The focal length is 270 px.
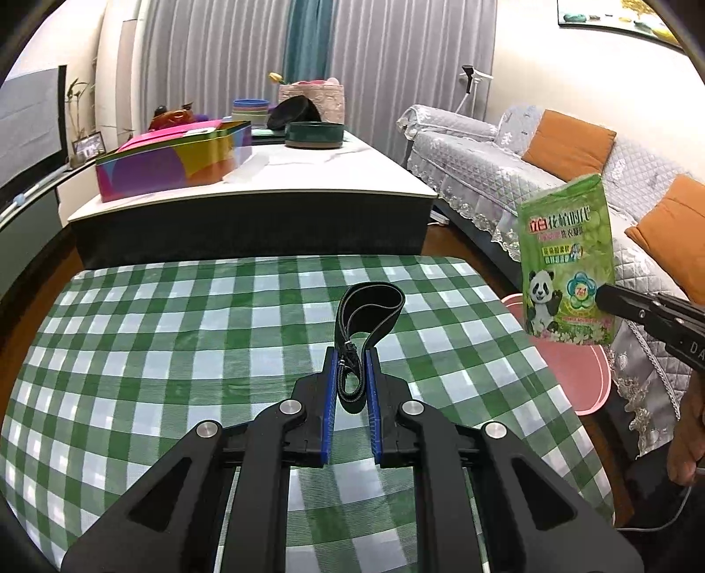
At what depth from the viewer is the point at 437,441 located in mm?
63

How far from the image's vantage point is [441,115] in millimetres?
1452

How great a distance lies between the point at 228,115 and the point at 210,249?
1.935m

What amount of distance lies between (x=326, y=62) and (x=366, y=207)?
6.491 ft

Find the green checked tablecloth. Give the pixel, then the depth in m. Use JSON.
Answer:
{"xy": [176, 353], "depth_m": 0.224}

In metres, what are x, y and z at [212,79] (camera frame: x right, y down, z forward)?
(-1.053, -1.566, 1.380)

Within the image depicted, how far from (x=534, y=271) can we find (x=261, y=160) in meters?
0.440

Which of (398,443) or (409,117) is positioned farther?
(409,117)

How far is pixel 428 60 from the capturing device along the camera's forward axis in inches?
61.90

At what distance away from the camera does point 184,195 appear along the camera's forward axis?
0.953ft

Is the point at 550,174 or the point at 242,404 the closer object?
the point at 242,404

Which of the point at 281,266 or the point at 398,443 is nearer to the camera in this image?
the point at 398,443

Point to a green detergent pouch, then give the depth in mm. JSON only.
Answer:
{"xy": [565, 261], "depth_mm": 154}

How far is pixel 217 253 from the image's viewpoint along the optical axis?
13.64 inches

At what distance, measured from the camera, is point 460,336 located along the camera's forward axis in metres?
0.285

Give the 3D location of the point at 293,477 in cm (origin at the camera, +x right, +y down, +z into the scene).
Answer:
(-4.3, 13.7, 15.8)

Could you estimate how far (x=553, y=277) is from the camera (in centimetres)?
16.6

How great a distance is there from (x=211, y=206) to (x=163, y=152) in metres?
0.118

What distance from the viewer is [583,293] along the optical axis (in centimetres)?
14.0
